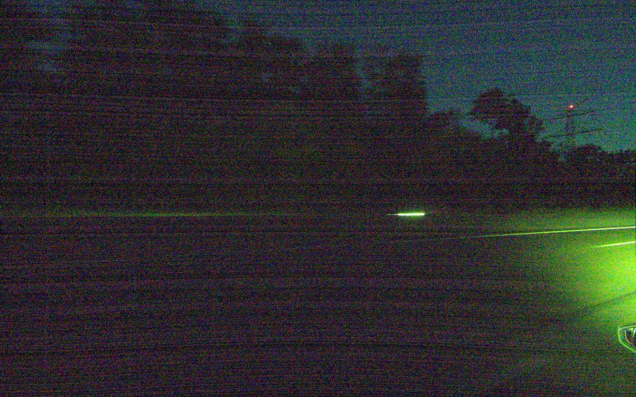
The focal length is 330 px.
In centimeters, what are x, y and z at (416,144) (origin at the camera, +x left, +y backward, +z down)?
(-1281, -4367, -729)

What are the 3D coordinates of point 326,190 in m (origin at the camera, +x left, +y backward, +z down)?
(-0.77, -39.28, -1.24)

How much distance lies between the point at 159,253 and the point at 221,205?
24115 mm

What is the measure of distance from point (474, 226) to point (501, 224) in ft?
7.55

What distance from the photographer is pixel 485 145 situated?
169ft

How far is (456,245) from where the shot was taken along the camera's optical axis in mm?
11218

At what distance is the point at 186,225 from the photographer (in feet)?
30.6

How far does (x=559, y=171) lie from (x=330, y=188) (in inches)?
2016

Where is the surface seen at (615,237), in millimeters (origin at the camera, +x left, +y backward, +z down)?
(-13552, -14971, 1624)

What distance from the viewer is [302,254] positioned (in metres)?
8.84

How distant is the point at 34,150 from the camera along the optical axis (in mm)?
25476

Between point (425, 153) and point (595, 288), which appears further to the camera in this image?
point (425, 153)

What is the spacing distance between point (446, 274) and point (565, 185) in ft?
243

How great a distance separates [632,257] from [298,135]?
28063 millimetres

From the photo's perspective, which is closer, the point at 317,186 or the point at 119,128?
the point at 317,186

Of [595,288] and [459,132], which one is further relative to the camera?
[459,132]

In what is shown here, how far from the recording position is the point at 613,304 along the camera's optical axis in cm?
498

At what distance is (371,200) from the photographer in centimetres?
4147

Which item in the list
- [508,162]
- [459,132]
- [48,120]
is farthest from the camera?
[508,162]

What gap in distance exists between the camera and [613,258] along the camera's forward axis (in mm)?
9229

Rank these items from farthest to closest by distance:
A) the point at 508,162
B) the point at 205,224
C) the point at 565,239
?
the point at 508,162, the point at 565,239, the point at 205,224

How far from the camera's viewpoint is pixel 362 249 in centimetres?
985

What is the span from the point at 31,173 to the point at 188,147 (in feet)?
38.7
